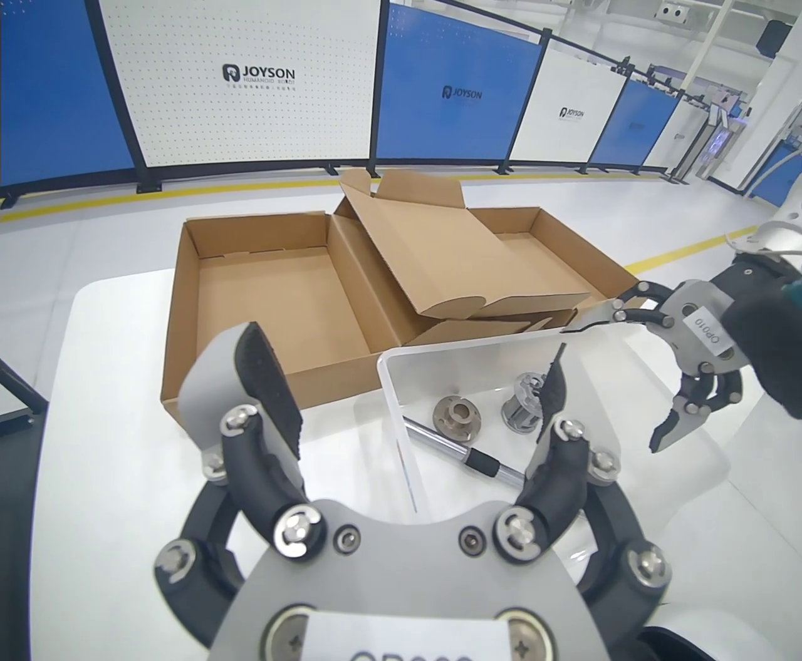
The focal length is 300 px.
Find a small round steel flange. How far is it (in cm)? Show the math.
Location: (455, 416)
Endpoints: (435, 407), (479, 429)
Span in pixels = sqrt((479 - 435)**2 + (429 - 407)**2) = 49 px
True span ~ 5.6 cm
Depth = focal length * true span / span in pixels = 300 * 5.6 / 49 = 34.3 cm
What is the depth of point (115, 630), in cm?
20.3
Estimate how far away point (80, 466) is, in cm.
27.6
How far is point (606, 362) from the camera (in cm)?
36.8
